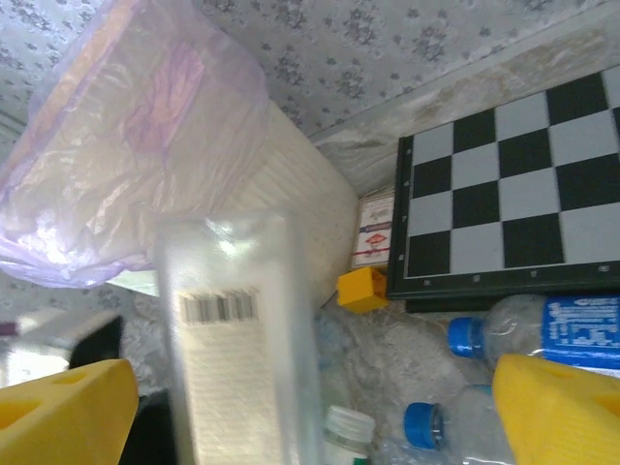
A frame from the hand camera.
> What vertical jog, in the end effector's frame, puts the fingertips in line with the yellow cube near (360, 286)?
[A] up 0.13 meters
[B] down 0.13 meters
[B] down 0.13 meters
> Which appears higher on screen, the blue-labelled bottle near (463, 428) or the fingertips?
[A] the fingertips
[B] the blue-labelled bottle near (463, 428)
[A] the fingertips
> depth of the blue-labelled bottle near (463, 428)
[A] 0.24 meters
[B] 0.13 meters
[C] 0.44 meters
[A] 0.24 meters
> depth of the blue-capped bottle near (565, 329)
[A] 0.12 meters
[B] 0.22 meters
[B] 0.22 meters
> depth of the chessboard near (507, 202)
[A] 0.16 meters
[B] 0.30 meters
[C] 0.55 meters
[B] 0.30 meters
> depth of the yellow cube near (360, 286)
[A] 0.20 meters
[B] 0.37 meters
[B] 0.37 meters
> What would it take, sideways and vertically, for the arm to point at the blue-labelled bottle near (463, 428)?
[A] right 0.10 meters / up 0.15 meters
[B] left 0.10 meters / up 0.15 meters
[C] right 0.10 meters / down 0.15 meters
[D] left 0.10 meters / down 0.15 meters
[C] right 0.10 meters / down 0.15 meters
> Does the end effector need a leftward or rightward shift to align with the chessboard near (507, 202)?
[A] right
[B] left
[A] right
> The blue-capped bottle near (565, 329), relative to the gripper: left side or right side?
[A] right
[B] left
[A] right
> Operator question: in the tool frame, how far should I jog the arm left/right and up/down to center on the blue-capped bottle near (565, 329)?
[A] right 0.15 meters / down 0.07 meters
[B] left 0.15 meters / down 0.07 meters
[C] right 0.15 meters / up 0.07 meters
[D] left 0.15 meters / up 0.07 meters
[A] right 0.15 meters / down 0.07 meters
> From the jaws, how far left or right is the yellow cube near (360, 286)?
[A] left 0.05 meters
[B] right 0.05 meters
[B] right 0.05 meters
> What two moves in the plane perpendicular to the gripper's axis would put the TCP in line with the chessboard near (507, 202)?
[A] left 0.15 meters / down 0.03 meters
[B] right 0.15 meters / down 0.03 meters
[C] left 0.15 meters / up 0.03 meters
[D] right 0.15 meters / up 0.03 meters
[B] right 0.15 meters / down 0.03 meters
